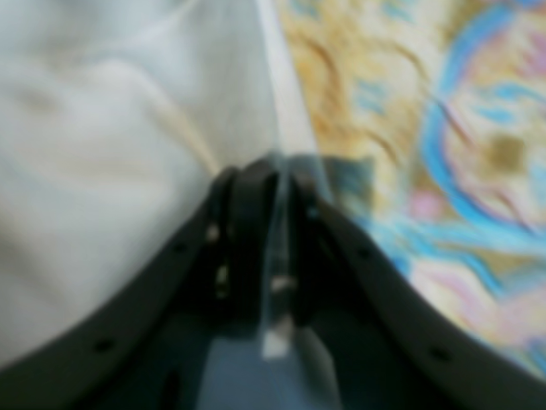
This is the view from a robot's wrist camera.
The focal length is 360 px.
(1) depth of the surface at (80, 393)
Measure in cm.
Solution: 4.5 centimeters
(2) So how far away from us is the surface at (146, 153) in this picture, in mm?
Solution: 129 millimeters
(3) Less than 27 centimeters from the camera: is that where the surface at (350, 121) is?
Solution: yep
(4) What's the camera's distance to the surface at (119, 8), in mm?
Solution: 122 millimeters
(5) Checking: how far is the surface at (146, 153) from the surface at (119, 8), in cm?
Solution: 4.8 centimeters
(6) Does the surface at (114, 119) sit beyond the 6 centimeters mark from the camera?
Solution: yep
